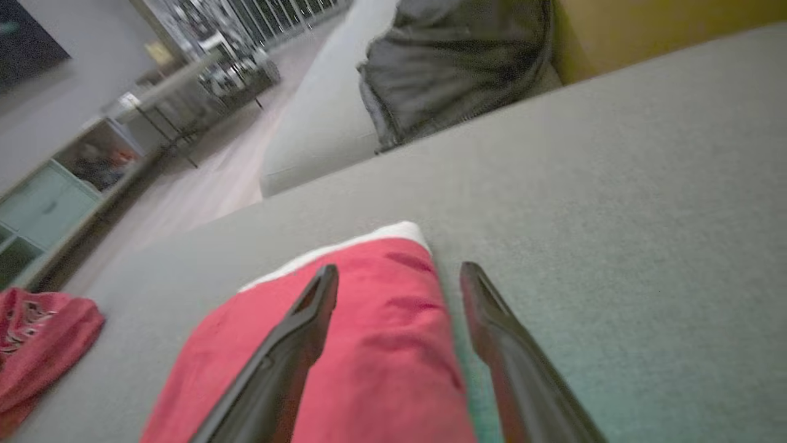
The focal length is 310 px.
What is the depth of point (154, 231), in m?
1.533
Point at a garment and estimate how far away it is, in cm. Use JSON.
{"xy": [457, 62], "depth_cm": 40.2}
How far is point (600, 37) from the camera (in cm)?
37.9
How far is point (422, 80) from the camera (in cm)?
41.2
